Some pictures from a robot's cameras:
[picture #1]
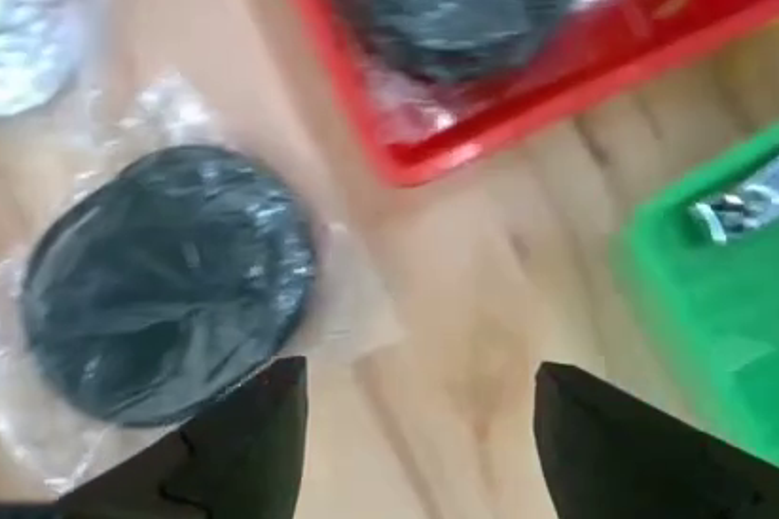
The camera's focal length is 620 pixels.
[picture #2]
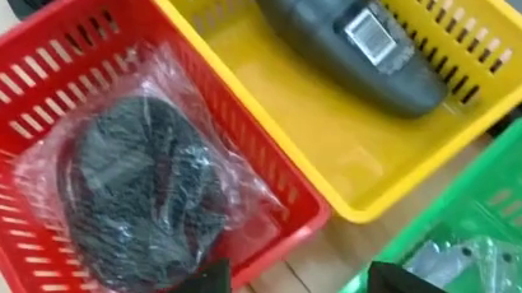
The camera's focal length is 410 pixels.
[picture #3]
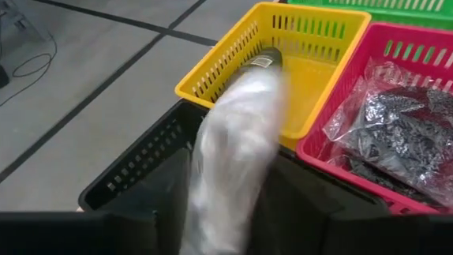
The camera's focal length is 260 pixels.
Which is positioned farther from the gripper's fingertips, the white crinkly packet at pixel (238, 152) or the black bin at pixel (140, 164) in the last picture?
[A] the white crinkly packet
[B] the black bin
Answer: B
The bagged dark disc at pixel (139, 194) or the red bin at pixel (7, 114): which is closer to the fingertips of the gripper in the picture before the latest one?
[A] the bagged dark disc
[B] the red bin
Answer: A
